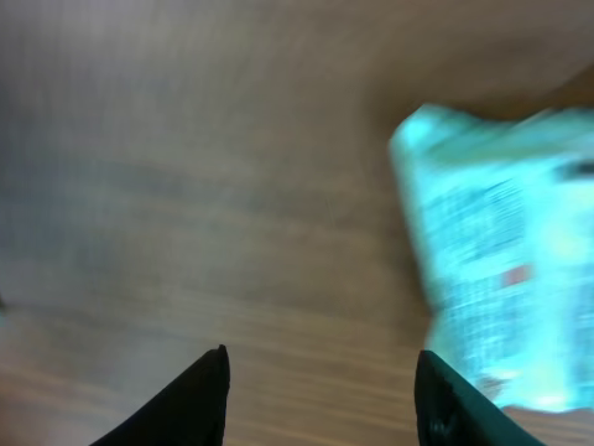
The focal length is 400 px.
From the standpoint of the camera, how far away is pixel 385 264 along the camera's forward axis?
14.9 cm

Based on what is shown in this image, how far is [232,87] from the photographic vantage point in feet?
0.411

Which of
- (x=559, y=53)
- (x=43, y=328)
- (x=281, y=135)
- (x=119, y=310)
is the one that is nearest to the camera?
(x=559, y=53)

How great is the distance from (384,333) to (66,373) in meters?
0.193

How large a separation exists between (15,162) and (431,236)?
0.518 ft

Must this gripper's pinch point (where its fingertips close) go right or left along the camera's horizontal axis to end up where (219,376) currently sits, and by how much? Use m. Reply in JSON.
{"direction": "left", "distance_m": 0.022}

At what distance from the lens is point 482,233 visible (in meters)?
0.114

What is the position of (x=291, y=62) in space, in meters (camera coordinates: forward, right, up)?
(0.117, -0.001, 0.047)

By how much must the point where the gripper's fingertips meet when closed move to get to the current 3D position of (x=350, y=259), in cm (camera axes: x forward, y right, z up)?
(5.7, 1.5, 2.1)

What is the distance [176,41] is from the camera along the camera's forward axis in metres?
0.121

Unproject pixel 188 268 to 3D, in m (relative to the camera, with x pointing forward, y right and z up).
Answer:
(0.173, -0.045, -0.019)

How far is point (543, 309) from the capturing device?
0.123 meters

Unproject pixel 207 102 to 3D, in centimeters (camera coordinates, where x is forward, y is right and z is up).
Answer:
(13.0, -2.8, 3.8)

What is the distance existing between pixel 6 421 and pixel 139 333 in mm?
181

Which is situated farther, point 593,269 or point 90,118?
point 90,118

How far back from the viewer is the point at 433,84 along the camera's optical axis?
0.111 m

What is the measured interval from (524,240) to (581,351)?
51mm

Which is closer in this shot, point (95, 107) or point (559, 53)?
point (559, 53)

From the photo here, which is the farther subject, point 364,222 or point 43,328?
point 43,328

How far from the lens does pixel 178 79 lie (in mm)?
128

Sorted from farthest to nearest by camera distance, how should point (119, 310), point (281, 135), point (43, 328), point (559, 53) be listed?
point (43, 328), point (119, 310), point (281, 135), point (559, 53)

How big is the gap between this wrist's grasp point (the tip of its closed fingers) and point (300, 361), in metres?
0.101

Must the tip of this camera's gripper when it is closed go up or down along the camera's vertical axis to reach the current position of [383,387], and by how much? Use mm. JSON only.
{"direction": "down", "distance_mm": 44}

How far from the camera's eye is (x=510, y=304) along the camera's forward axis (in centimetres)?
12.5

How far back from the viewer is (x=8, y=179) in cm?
16.7

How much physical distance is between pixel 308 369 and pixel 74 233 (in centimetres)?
12.1
